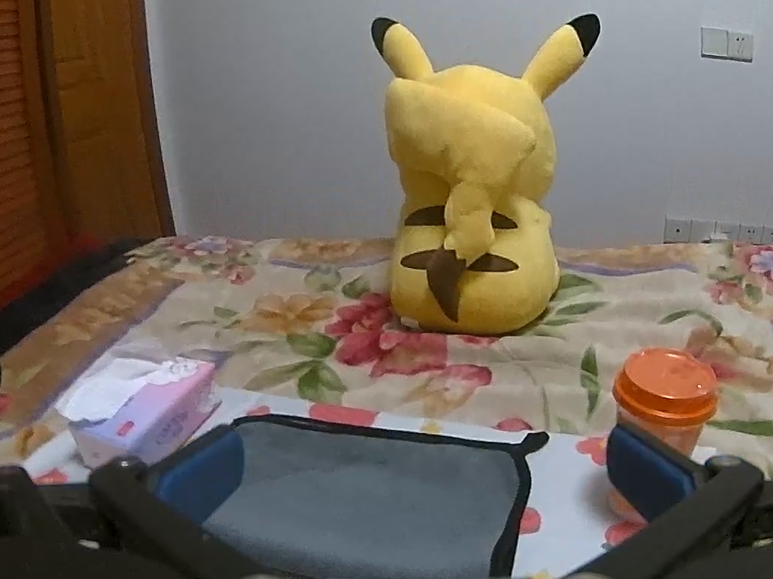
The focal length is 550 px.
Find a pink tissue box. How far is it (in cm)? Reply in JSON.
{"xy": [150, 414], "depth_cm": 47.6}
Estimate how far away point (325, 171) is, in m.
1.81
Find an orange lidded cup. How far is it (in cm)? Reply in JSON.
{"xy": [664, 400], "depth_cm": 35.1}
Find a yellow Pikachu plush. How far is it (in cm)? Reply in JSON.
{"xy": [471, 191], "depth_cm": 65.6}
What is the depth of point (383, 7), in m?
1.53
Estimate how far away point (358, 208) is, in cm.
184.3
